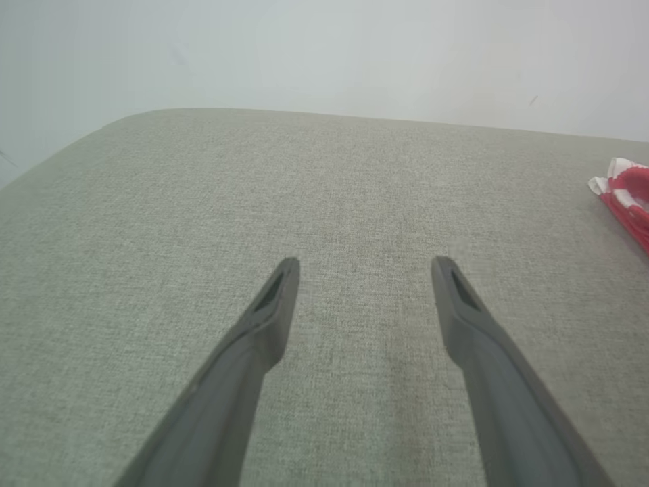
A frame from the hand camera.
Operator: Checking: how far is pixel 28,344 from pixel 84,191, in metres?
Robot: I'd say 0.145 m.
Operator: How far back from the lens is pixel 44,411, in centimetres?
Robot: The depth is 14.3 cm.
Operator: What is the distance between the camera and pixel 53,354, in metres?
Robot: I'd estimate 0.162 m.
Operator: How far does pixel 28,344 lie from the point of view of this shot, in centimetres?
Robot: About 16.7 cm from the camera.
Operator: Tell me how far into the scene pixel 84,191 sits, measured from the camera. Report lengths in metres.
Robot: It's roughly 0.272 m from the lens.
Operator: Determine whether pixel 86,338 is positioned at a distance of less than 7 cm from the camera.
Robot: No.
